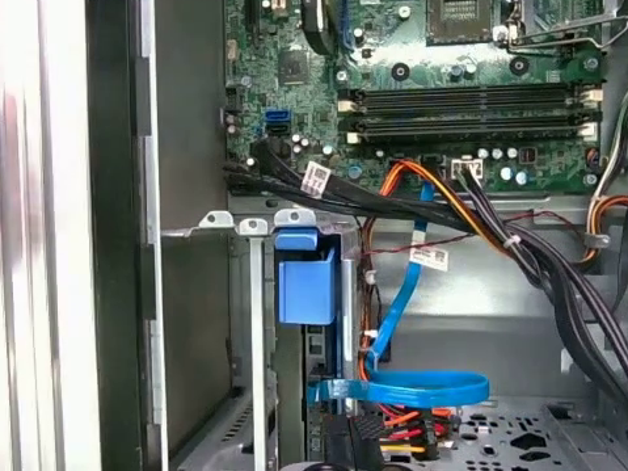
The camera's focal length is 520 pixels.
Farther one, the spot at pixel (x=269, y=24) or the spot at pixel (x=28, y=352)? -> the spot at pixel (x=28, y=352)
Farther one, the spot at pixel (x=231, y=457) or the spot at pixel (x=501, y=444)? -> the spot at pixel (x=501, y=444)
Farther one, the spot at pixel (x=24, y=38) or the spot at pixel (x=287, y=314)? -> the spot at pixel (x=24, y=38)
The spot at pixel (x=47, y=344) is how far from the camera in metres? -> 0.418 metres
